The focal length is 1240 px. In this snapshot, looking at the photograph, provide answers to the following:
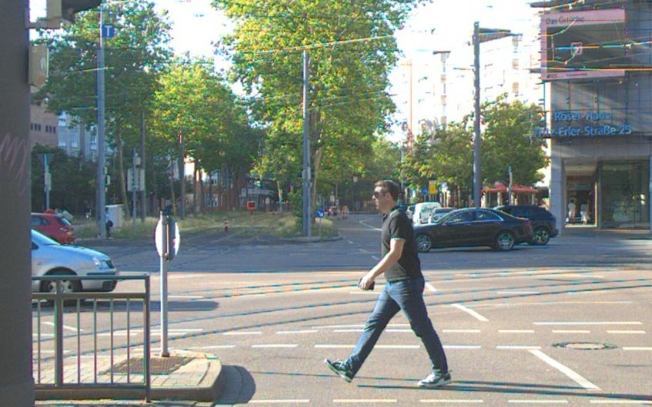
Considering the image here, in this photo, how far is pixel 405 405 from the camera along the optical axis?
9852mm

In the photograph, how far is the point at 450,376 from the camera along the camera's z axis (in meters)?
10.9

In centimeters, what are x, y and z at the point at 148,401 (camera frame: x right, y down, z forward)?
(-141, 150, 1005)

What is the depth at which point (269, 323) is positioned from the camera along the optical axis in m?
17.5

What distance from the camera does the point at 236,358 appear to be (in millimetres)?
12983

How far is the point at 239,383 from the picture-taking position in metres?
11.3

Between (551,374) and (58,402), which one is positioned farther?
(551,374)

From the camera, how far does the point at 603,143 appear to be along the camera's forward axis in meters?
62.9

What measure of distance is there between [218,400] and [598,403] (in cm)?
308

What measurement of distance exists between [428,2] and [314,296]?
5406cm

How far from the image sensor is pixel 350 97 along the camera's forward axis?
76.6 m

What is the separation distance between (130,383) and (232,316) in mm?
8705

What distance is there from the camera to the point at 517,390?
34.8 feet

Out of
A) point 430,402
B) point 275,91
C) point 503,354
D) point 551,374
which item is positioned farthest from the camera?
point 275,91

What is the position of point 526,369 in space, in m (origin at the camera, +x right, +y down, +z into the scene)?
(1.95, 1.54, 11.99)

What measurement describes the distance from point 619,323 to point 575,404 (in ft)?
23.4

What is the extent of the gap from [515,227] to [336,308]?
1013 inches

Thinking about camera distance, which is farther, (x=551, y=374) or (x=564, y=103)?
(x=564, y=103)

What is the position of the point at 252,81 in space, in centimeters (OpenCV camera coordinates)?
(-407, -645, 6963)

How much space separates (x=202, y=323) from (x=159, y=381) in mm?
7161

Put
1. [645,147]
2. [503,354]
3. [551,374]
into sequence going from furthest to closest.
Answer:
[645,147]
[503,354]
[551,374]

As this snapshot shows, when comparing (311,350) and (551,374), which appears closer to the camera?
(551,374)

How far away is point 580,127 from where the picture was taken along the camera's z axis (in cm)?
6330
